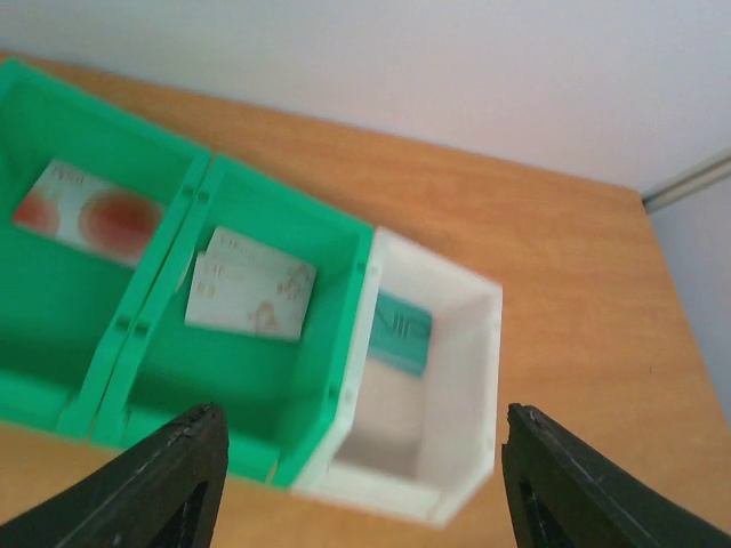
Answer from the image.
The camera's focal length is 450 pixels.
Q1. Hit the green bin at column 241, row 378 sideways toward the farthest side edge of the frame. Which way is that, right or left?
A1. right

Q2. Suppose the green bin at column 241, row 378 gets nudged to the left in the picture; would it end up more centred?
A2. no

